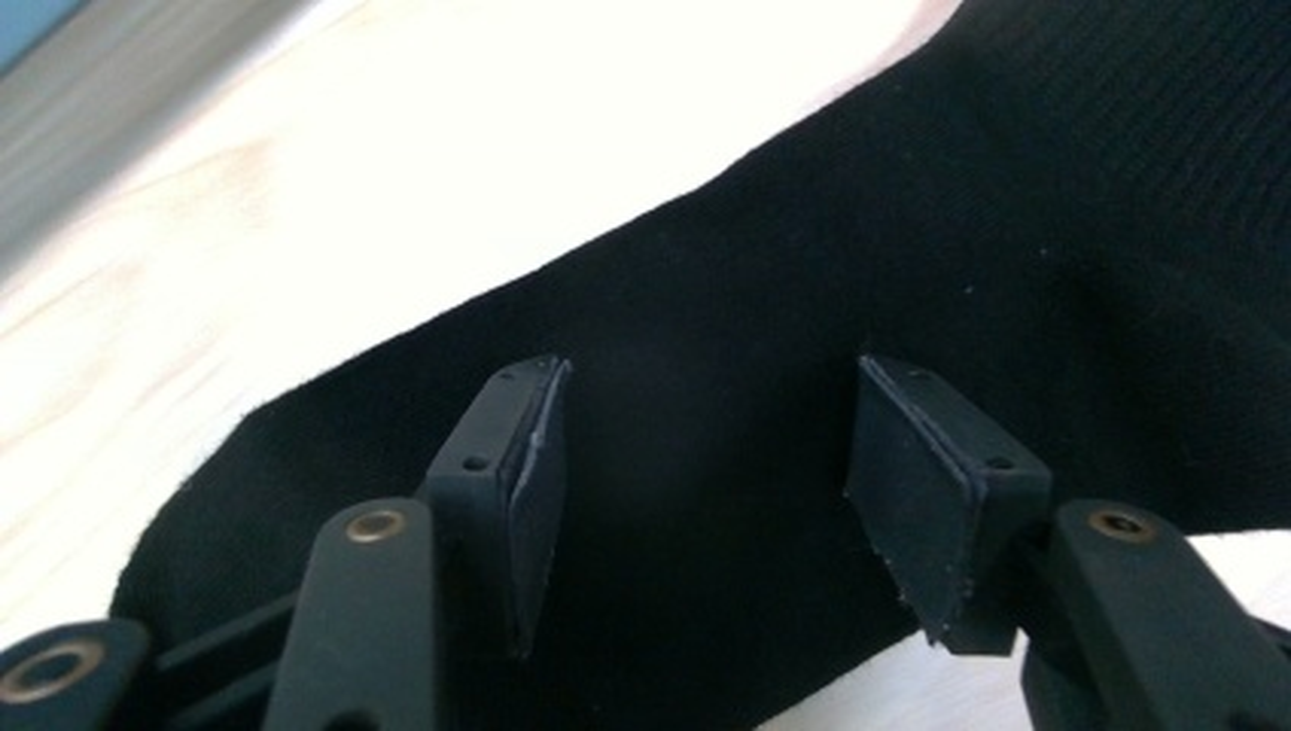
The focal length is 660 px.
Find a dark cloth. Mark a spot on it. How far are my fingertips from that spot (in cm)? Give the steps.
Where the fingertips would meet: pixel (702, 409), depth ~ 11.4 cm
Dark cloth: pixel (1009, 223), depth ~ 10.0 cm
Forward = object depth - fingertip depth = 10.0 - 11.4 = -1.4 cm
Right of the fingertips ~ 4.5 cm
Down from the fingertips ~ -2.9 cm
Straight-line distance = sqrt(forward**2 + right**2 + down**2) = sqrt((-1.4)**2 + 4.5**2 + (-2.9)**2) = 5.5 cm
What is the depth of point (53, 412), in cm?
11.2
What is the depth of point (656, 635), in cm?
9.6
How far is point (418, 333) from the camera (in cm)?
10.9
